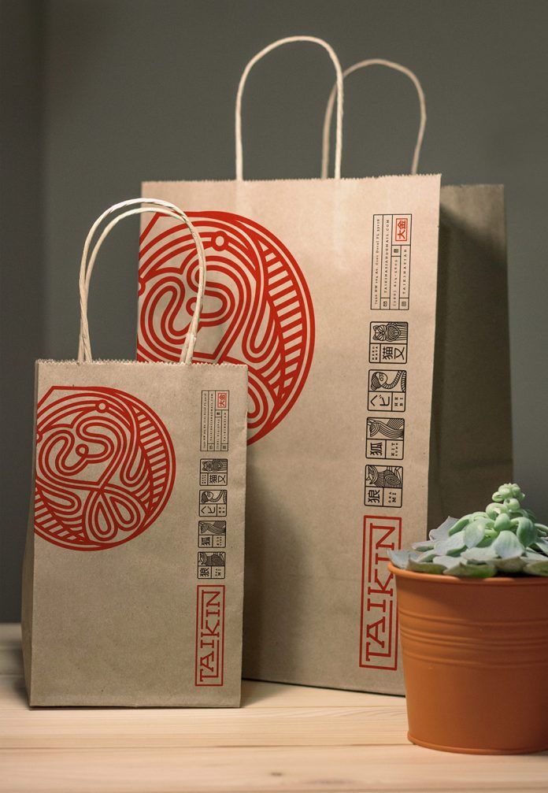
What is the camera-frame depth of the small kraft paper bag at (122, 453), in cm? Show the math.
Edges: (141, 198), (131, 708)
True size across the line of sight ≈ 31.9 cm
Size in the image = √((141 − 131)² + (708 − 198)²) = 510 px
Focal length ≈ 2150 px
Depth = focal length × true size / size in the image = 2150 × 31.9 / 510 = 134.5 cm
